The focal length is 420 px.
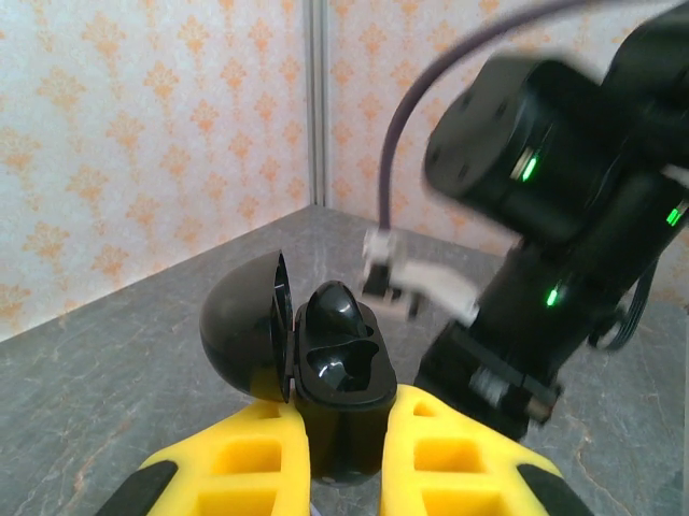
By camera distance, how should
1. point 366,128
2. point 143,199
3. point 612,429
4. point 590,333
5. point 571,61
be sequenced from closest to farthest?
point 571,61
point 590,333
point 612,429
point 143,199
point 366,128

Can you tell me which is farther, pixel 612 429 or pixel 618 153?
pixel 612 429

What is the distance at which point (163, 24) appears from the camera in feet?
2.04

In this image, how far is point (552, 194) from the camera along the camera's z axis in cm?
16.9

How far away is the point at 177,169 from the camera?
703 mm

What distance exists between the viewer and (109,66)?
0.58m

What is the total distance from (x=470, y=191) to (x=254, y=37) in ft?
2.38

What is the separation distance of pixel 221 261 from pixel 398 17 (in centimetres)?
53.5

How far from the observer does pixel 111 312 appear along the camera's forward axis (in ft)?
1.94

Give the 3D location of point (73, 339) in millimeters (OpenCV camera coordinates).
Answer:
(-341, 103, 539)

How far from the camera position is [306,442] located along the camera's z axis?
68 millimetres

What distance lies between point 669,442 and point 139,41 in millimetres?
801

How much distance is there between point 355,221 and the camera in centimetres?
87.9

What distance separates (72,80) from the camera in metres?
0.55

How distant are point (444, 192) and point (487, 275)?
0.54m

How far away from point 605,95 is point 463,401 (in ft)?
0.51

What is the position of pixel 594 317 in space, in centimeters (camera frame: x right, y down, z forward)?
(12.4, 2.8, 20.3)

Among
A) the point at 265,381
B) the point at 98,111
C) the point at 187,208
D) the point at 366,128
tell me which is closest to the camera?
the point at 265,381

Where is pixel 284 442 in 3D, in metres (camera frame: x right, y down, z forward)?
(-0.009, 0.029, 0.067)

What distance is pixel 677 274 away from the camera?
641mm

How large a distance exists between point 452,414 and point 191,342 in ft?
1.68

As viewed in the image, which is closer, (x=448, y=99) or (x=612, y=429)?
(x=612, y=429)

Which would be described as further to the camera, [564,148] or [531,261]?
[531,261]
